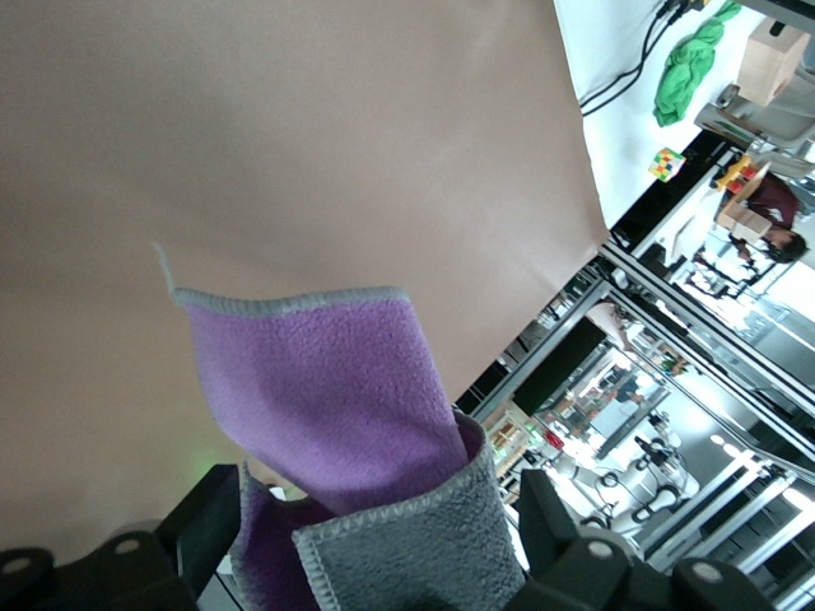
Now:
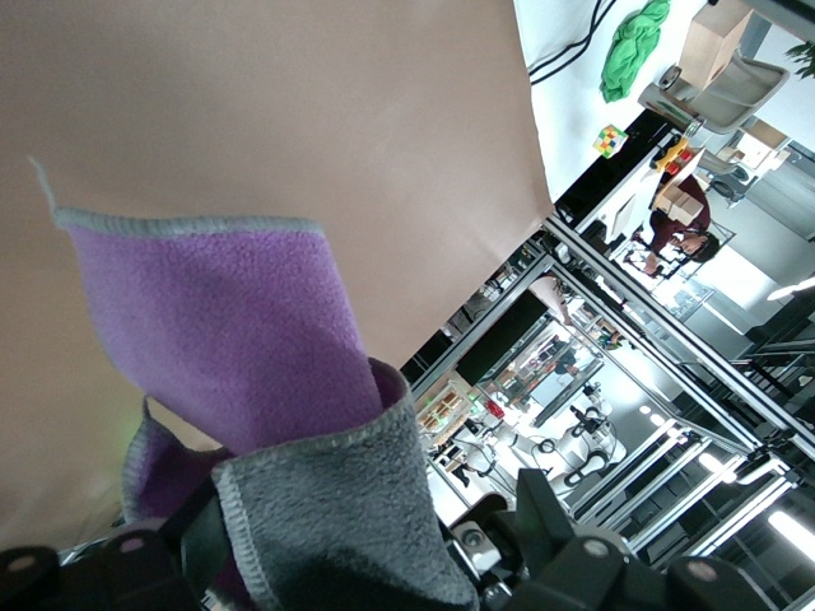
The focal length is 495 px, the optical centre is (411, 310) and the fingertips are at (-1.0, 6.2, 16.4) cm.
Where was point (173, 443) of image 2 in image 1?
[268, 497]
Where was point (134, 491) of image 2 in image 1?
[240, 551]
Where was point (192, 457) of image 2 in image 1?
[284, 509]
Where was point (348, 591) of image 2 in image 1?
out of view
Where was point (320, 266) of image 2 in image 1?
[408, 331]
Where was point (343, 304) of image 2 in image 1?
[430, 366]
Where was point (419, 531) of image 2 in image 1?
[497, 594]
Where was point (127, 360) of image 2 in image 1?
[233, 422]
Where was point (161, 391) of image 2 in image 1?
[264, 452]
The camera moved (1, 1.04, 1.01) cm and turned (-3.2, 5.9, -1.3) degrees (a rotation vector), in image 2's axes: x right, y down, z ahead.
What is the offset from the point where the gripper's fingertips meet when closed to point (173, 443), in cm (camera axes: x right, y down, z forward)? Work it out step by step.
In image 1: (268, 497)
Lens distortion: small
Corrected for the turn = (268, 497) rotated by (3.2, -5.9, 1.3) degrees = (210, 468)
Disparity in x = 210 − 173 = 37 px
Pixels from centre = 210 − 411 = -201 px
Depth = (focal length × move right − pixels from centre × move ahead) ÷ disparity = (495 × 1 − (-201) × 1.01) ÷ 37 = (495 − (-203.01)) ÷ 37 = 698.01 ÷ 37 = 18.9 cm
Right of the camera = (x − centre x) × depth ÷ focal length = (173 − 411) × 18.9 ÷ 495 = -9.1 cm
Down from the camera = (y − centre y) × depth ÷ focal length = (443 − 310) × 18.9 ÷ 495 = 5.1 cm
From the fingertips = (right, down, depth) − fingertips = (-9.1, 5.1, 18.9) − (-1.0, 6.2, 16.4) = (-8.1, -1.1, 2.5) cm
Would closing now pinch that exact spot? no
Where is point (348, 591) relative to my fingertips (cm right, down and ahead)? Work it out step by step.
In image 1: out of view, so can't triangulate
Depth ≈ 14.7 cm
Right of the camera = (x − centre x) × depth ÷ focal length = (348 − 411) × 14.7 ÷ 495 = -1.9 cm
Down from the camera = (y − centre y) × depth ÷ focal length = (591 − 310) × 14.7 ÷ 495 = 8.3 cm
From the fingertips = (right, down, depth) − fingertips = (-1.9, 8.3, 14.7) − (-1.0, 6.2, 16.4) = (-0.9, 2.1, -1.7) cm
Would closing now pinch that exact spot? no
